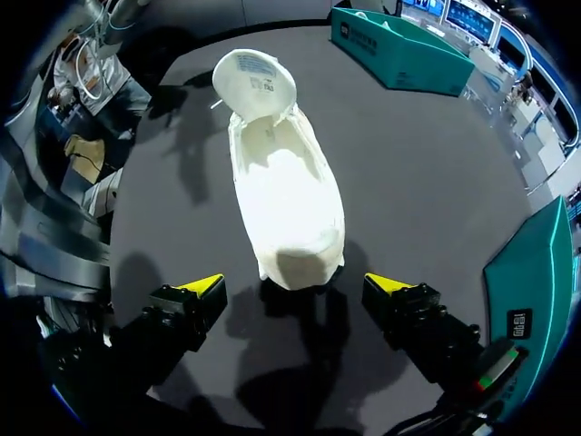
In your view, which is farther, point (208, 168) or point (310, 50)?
point (310, 50)

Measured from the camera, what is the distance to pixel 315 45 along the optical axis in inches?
17.49

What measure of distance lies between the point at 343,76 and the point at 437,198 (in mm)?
327

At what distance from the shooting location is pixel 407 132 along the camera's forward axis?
0.280m

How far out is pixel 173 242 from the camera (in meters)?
0.227

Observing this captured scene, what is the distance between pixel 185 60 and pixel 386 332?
926 mm

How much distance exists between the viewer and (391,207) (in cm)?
23.0

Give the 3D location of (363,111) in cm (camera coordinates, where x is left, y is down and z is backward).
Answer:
(-12.5, -17.7, -30.2)

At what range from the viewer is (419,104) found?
31.6 cm

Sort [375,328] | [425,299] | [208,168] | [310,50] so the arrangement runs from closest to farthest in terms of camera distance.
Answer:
[425,299], [375,328], [208,168], [310,50]

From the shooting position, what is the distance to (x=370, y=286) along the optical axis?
0.097 meters

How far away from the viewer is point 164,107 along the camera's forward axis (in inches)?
14.19

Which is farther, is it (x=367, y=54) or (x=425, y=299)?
(x=367, y=54)

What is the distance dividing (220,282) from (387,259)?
7.35 inches

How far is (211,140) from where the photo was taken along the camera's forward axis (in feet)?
0.960

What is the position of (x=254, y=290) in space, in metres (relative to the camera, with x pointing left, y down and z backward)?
(0.045, 0.092, -0.202)

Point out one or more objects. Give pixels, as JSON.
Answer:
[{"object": "shoe", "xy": [286, 195]}]

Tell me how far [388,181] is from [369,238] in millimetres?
89
